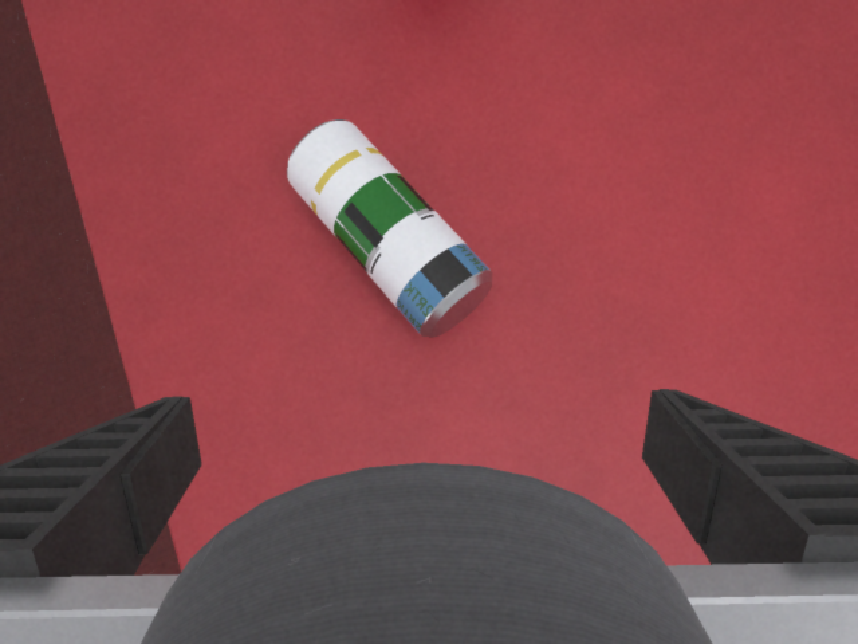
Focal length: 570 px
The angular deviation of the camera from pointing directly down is 17 degrees.
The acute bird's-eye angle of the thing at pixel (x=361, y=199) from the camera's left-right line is 50 degrees.
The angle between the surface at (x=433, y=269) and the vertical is 85 degrees.
